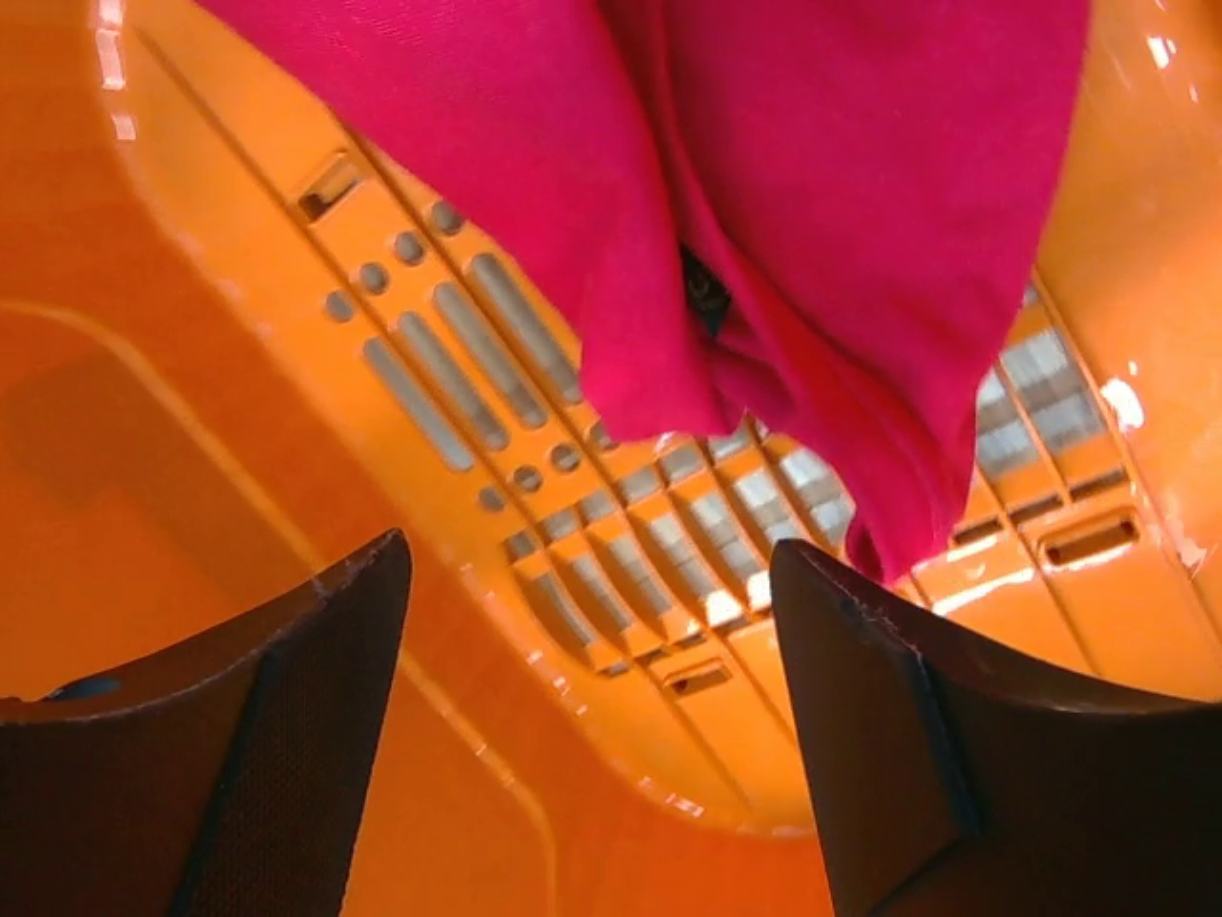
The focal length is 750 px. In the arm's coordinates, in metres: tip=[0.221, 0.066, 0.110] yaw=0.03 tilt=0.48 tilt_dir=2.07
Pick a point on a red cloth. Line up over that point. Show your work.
Red cloth: pixel (850, 153)
Spot straight below the gripper: (646, 443)
Offset right in the picture ≈ 0.043 m
Offset up in the picture ≈ 0.072 m
Picture right, in the arm's axes = (cos(yaw), sin(yaw)) = (cos(0.03), sin(0.03)) = (1.000, 0.030)
Picture up, in the arm's axes = (-sin(yaw), cos(yaw)) = (-0.030, 1.000)
Move = offset right × picture right + offset up × picture up = 0.043 × (1.000, 0.030) + 0.072 × (-0.030, 1.000) = (0.041, 0.073) m
New position = tip + move = (0.221, 0.066) + (0.041, 0.073) = (0.262, 0.139) m
Distance to move = √(0.041² + 0.073²) = 0.084 m
Lined up before moving (within 0.02 m)? 0.084 ≥ 0.02, so no
